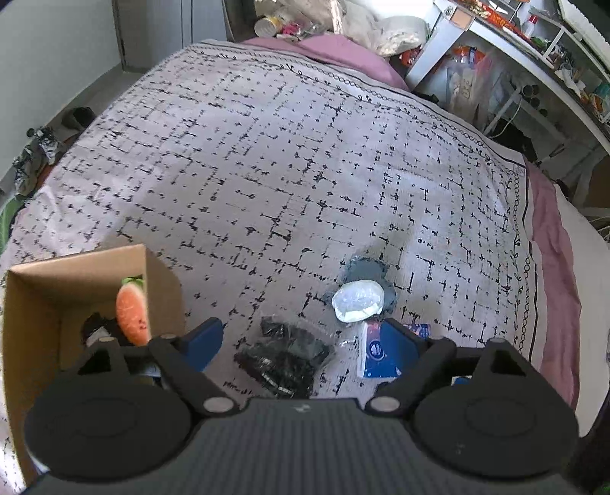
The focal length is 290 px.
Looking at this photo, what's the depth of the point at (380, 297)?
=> 22.4 centimetres
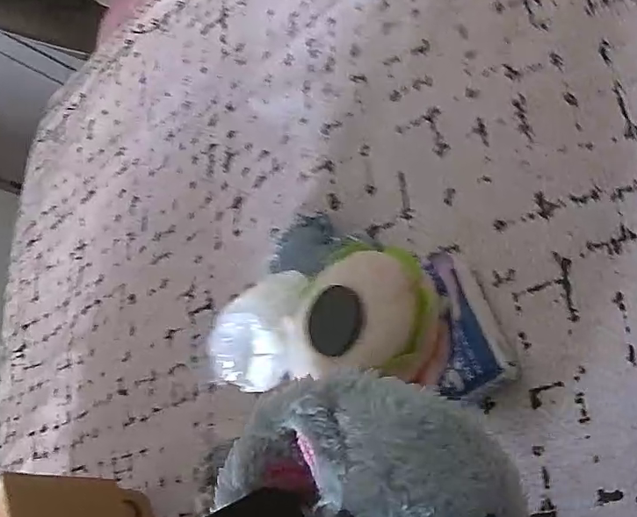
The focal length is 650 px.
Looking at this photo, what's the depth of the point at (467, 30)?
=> 29.4 centimetres
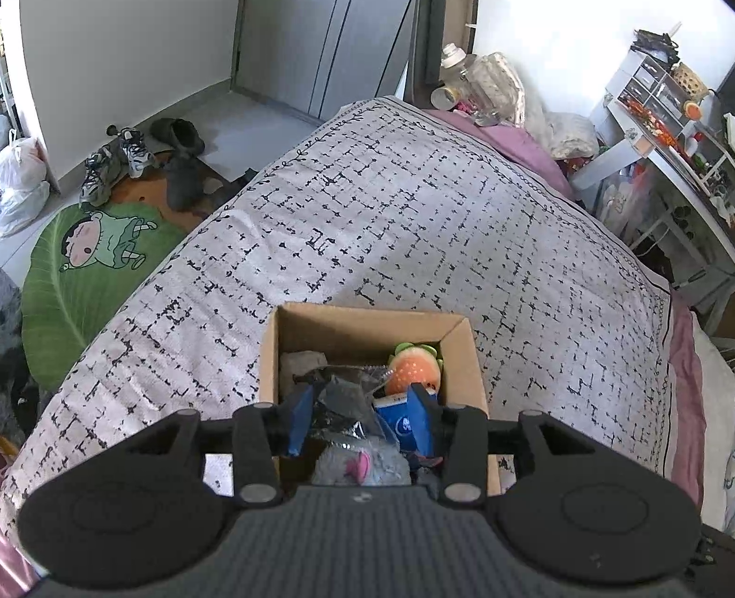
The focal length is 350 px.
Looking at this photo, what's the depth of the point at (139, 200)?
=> 90.8 centimetres
